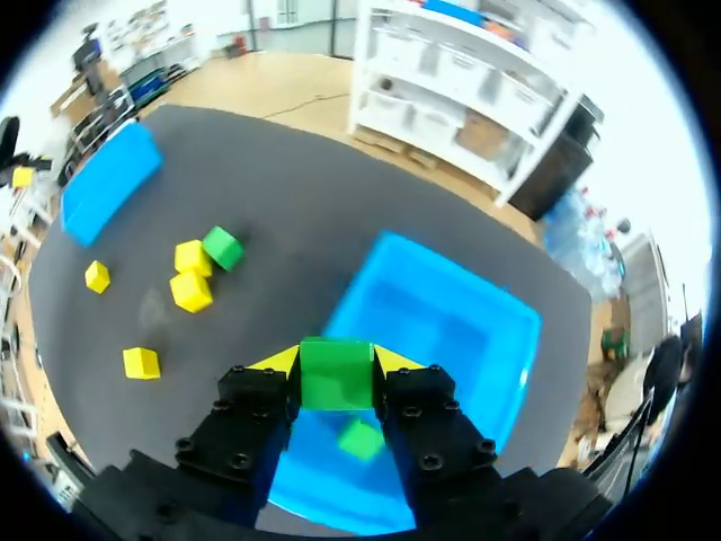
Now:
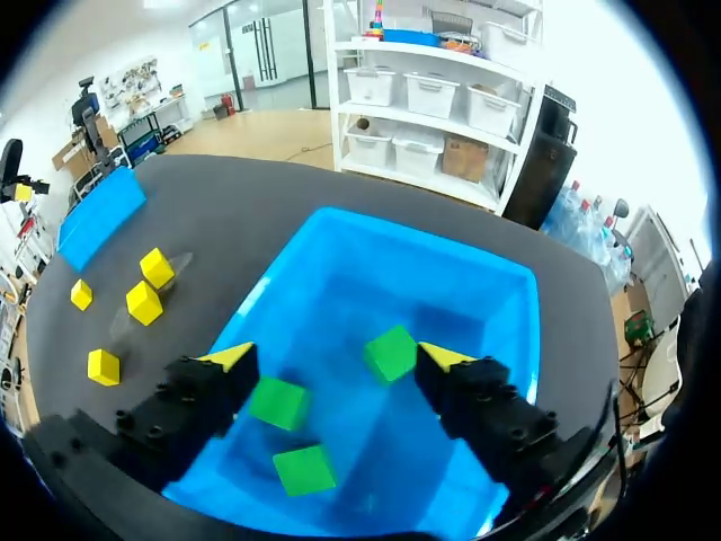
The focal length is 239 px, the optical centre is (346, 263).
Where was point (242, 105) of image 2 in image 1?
[256, 45]
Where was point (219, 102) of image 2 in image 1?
[231, 41]
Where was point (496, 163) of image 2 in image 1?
[511, 147]
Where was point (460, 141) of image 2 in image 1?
[481, 119]
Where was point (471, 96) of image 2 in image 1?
[503, 81]
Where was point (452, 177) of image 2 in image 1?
[466, 151]
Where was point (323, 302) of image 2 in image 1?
[367, 309]
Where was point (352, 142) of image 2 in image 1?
[371, 98]
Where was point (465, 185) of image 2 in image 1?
[478, 161]
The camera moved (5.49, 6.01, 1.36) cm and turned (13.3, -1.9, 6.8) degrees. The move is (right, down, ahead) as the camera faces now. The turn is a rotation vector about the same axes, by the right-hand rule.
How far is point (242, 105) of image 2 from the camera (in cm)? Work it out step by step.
Match in image 1: (256, 45)
Lens distortion: too large to triangulate
Depth ≈ 306.4 cm
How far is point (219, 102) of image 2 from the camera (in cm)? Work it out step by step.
Match in image 1: (231, 41)
Lens distortion: too large to triangulate
Depth ≈ 304.2 cm
